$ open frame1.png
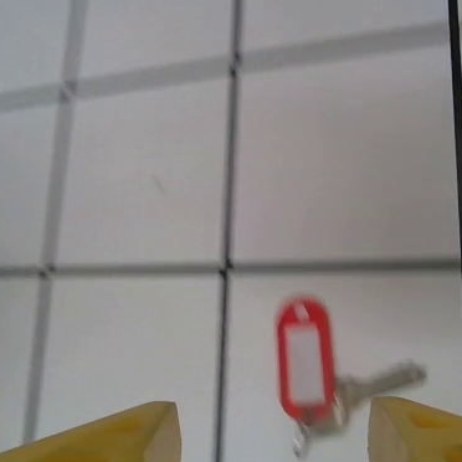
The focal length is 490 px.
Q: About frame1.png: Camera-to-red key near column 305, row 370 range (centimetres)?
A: 19.9 cm
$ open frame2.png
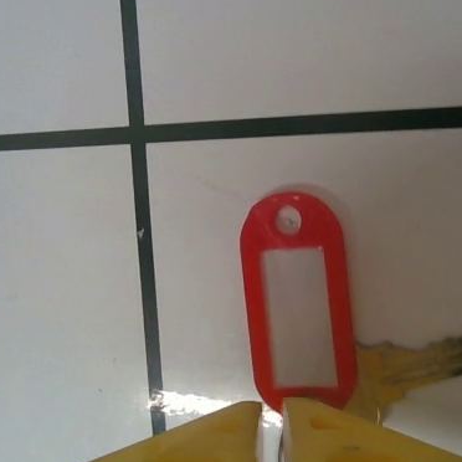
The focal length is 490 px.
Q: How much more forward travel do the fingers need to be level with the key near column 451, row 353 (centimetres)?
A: 0.9 cm
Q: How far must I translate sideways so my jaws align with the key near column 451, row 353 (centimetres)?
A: right 3.5 cm
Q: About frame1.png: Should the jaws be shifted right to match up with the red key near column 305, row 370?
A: yes
